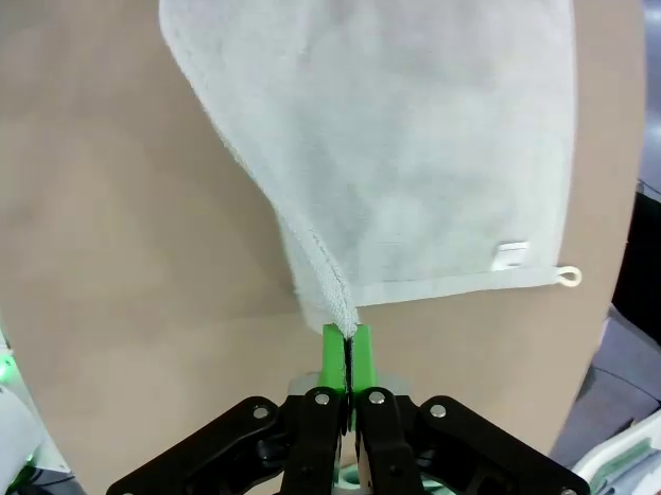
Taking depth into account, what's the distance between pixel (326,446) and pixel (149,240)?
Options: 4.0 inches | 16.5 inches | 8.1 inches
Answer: 8.1 inches
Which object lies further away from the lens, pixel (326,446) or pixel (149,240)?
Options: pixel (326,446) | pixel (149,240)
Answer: pixel (149,240)
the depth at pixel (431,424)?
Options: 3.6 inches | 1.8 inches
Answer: 3.6 inches
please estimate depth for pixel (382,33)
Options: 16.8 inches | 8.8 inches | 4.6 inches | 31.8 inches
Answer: 8.8 inches
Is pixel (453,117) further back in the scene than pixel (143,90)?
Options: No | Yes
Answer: Yes
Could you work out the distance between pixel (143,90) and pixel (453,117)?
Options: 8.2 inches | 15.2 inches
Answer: 8.2 inches
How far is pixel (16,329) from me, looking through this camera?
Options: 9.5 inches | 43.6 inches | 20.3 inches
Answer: 9.5 inches
